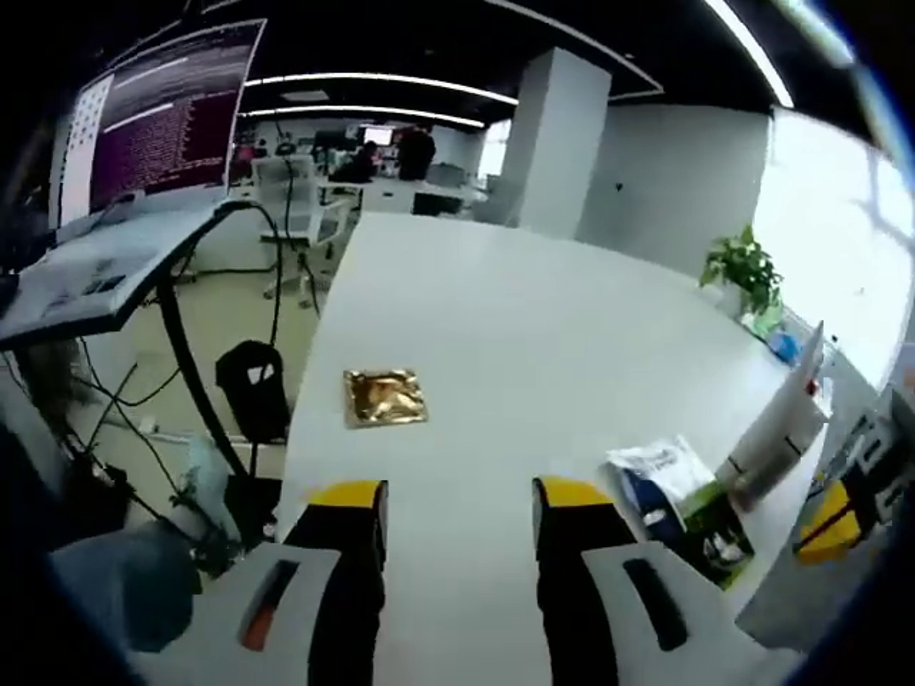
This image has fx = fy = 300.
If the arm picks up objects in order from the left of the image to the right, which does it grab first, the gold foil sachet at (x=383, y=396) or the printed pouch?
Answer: the gold foil sachet
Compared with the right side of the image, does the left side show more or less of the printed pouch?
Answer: less
